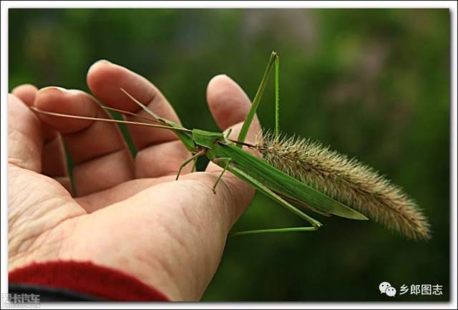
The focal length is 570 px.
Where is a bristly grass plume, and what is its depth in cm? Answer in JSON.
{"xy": [345, 182], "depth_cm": 19.1}
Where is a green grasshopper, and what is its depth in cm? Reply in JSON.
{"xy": [248, 161], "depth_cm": 19.5}
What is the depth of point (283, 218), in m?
0.272
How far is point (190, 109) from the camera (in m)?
0.287
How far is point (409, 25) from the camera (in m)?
0.286
